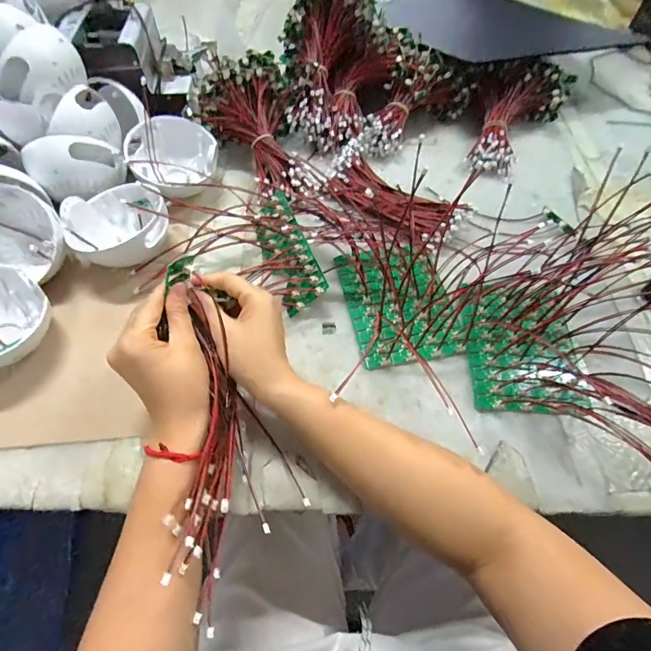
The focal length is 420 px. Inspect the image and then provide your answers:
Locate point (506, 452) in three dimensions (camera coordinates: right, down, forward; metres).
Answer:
(0.184, 0.129, 0.423)

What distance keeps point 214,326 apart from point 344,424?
143 mm

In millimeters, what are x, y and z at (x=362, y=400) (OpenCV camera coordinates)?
(41, 82, 454)

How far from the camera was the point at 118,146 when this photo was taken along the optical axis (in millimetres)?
536

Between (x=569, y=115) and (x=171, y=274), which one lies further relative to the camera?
(x=569, y=115)

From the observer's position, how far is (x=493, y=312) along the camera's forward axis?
506 millimetres

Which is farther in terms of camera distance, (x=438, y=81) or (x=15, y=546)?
(x=15, y=546)

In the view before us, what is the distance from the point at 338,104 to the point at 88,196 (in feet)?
1.232

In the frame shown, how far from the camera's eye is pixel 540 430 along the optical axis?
44.5 centimetres

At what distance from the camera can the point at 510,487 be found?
0.407 metres

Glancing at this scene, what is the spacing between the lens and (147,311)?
0.346 metres

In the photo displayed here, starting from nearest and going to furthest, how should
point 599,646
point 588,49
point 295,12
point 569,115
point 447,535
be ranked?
point 599,646
point 447,535
point 295,12
point 569,115
point 588,49

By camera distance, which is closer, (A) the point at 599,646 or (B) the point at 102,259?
(A) the point at 599,646

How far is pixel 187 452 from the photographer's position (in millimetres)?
343

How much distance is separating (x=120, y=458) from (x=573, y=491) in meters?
0.449

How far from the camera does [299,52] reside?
0.656 metres

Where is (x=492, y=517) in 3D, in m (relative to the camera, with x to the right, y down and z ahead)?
(0.130, 0.150, 0.324)

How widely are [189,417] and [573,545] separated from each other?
0.323m

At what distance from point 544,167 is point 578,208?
0.301ft

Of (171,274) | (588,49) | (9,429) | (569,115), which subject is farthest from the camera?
(588,49)

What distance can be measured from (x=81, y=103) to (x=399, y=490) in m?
0.556

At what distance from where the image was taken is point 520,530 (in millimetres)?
319

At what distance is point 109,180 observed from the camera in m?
0.527
